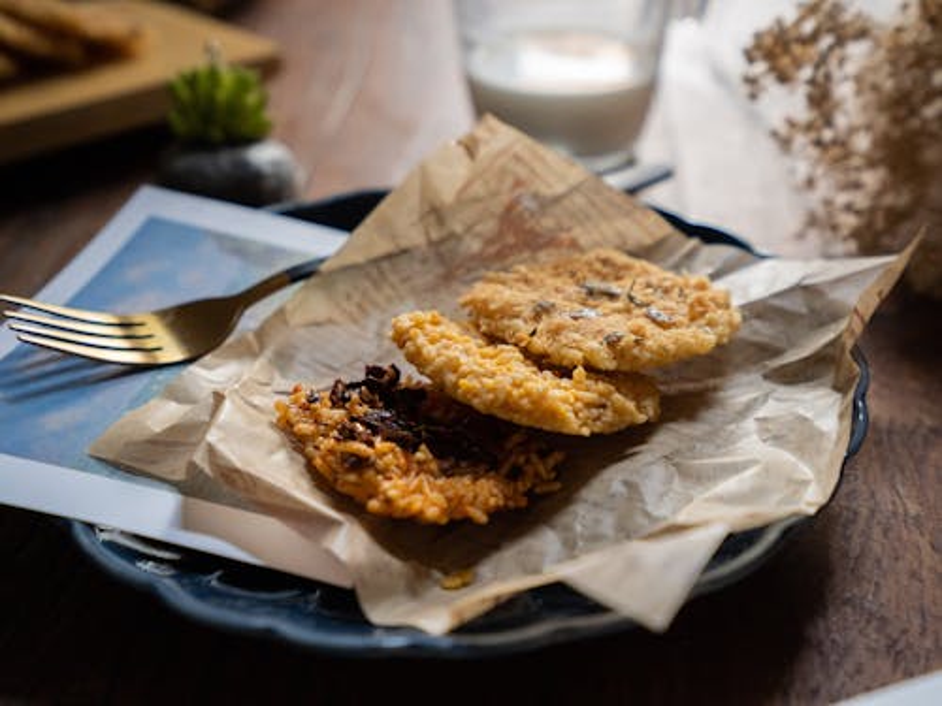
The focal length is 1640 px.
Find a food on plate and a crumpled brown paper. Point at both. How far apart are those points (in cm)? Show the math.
Food on plate: at (415, 449), depth ~ 43.5 cm
Crumpled brown paper: at (618, 481), depth ~ 43.8 cm
Difference across the image ~ 5.5 cm
Depth difference = 43.8 - 43.5 = 0.3 cm
Straight-line distance = sqrt(difference across the image**2 + depth difference**2) = sqrt(5.5**2 + 0.3**2) = 5.5 cm
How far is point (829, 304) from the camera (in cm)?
48.5
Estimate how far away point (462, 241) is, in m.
0.53
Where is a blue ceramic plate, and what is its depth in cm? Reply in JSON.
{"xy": [338, 605], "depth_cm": 40.7}
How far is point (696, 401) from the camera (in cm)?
47.2
